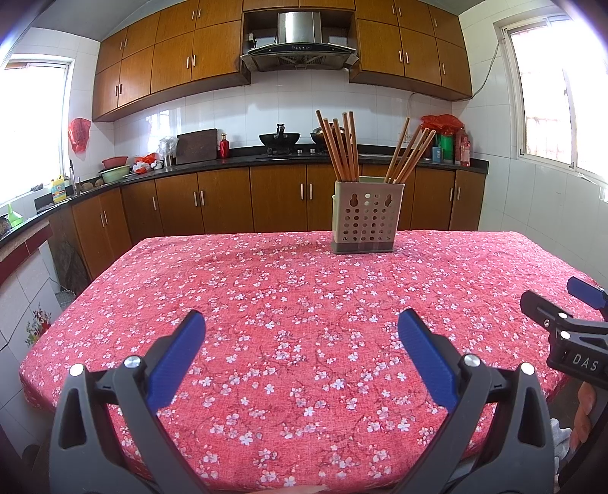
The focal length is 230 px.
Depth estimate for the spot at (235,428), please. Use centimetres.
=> About 14.8 centimetres.
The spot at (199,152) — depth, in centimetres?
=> Depth: 183.4 centimetres.
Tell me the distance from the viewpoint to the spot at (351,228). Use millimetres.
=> The spot at (351,228) sits about 437 millimetres away.
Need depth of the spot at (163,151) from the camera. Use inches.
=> Approximately 69.6 inches.
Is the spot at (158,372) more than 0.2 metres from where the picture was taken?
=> No
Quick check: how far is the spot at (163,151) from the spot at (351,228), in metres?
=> approx 2.111 metres
